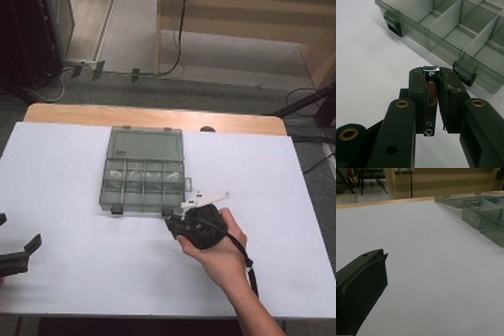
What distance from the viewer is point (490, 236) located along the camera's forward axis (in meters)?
0.254

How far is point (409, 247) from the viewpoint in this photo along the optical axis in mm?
246

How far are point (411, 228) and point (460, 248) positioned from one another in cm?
10.9

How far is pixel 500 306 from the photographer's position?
0.147m

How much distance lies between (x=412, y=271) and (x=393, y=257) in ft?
0.137

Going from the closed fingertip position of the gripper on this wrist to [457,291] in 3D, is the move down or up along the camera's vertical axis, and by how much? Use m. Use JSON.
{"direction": "down", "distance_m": 0.043}

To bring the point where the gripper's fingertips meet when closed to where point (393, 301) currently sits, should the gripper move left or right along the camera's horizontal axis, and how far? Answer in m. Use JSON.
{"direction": "left", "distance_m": 0.055}

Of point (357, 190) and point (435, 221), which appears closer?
point (435, 221)

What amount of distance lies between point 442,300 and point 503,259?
118mm

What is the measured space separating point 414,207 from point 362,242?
0.581 ft

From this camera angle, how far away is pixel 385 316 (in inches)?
5.97

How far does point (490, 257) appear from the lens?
0.702 feet

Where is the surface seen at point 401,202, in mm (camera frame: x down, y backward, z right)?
(-148, -463, -53)

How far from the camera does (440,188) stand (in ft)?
4.996

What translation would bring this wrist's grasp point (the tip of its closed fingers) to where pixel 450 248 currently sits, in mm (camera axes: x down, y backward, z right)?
(-8, -131, 21)

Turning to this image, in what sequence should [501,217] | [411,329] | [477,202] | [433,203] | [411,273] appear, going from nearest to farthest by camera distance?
1. [411,329]
2. [411,273]
3. [501,217]
4. [477,202]
5. [433,203]

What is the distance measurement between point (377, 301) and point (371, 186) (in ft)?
10.811

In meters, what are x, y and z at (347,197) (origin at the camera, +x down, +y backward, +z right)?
(-0.833, -2.526, -1.093)

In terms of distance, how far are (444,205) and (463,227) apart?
133mm

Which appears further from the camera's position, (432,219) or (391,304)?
(432,219)

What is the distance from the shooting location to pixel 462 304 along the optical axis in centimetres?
15.3

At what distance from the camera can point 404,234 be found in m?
0.281

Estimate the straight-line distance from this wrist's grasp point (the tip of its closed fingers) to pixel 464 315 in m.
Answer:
0.071

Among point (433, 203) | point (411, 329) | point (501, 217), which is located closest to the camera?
point (411, 329)

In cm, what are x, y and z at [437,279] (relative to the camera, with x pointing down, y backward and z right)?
(3.4, -18.6, 2.2)

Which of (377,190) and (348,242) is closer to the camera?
(348,242)

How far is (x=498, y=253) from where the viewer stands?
220 millimetres
